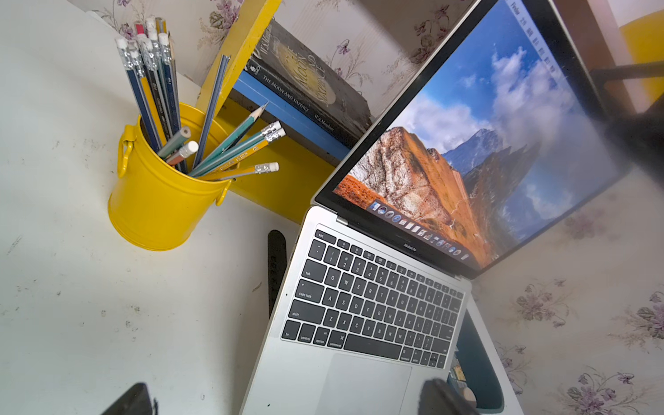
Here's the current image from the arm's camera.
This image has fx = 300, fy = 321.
Where along the depth axis is the point at [182, 284], counting from the camera?
a. 29.7 cm
b. 55.5 cm
Answer: a.
What's the distance from my viewpoint to the point at [305, 15]?
a. 535.2 cm
b. 113.2 cm
c. 52.0 cm
d. 246.1 cm
Answer: c.
depth of the point at [364, 249]
a. 31.9 cm
b. 17.2 cm
Answer: a.
